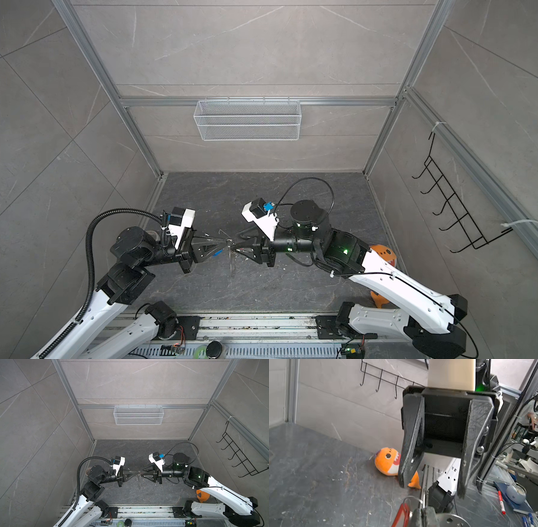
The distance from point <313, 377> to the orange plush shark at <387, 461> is 54 cm.
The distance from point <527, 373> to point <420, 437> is 71 cm.
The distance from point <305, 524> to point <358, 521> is 13 cm.
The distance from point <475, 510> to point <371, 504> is 43 cm.
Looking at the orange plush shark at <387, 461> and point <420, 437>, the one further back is the orange plush shark at <387, 461>.
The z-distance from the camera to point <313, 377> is 82 cm.
